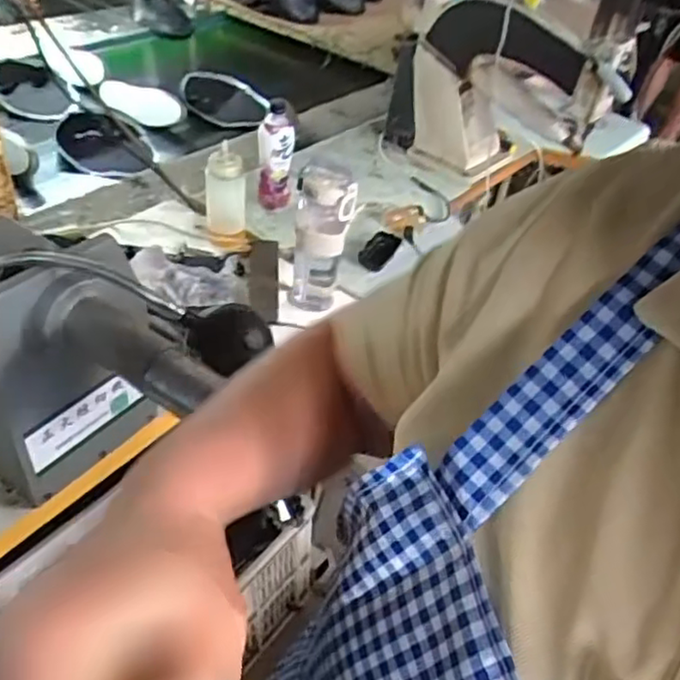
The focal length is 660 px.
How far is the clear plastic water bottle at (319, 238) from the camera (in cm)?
104.5
